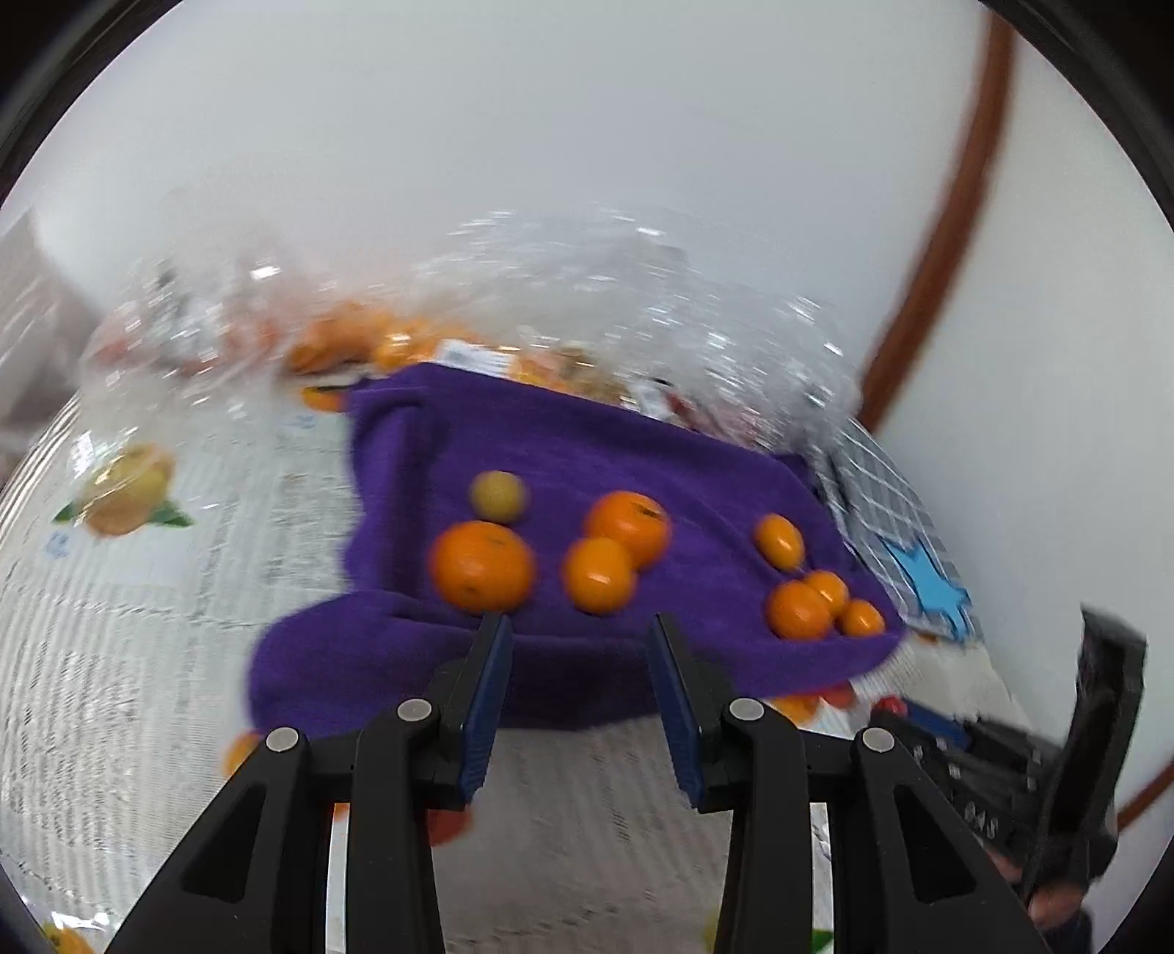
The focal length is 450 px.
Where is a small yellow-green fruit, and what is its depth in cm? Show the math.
Location: (499, 498)
Endpoints: (469, 490), (527, 503)
Size in pixels = sqrt((527 - 469)**2 + (503 - 490)**2) = 59 px
Actual size ~ 3.0 cm
Depth = focal length * actual size / size in pixels = 450 * 3.0 / 59 = 22.9 cm
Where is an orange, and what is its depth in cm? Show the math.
Location: (478, 564)
Endpoints: (429, 567), (535, 567)
Size in pixels = 535 - 429 = 106 px
Actual size ~ 4.4 cm
Depth = focal length * actual size / size in pixels = 450 * 4.4 / 106 = 18.7 cm
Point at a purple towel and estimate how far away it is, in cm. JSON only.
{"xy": [434, 425], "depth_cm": 25.3}
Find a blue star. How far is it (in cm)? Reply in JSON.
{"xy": [935, 591], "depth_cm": 36.3}
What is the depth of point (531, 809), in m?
0.131
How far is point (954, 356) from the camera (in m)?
0.511
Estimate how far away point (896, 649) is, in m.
0.247
